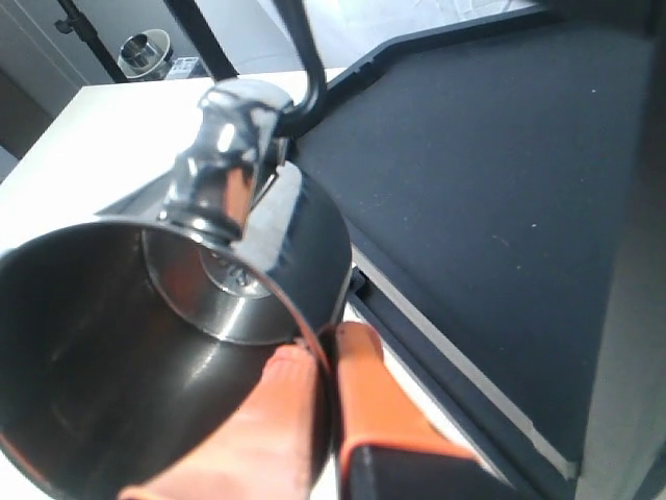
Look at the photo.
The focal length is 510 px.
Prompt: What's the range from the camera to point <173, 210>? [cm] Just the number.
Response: 9.5

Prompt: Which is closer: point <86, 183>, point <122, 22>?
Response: point <86, 183>

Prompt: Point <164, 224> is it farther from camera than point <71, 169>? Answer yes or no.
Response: No

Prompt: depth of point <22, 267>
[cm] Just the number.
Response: 11.4

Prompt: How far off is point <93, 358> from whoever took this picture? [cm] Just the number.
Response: 14.3

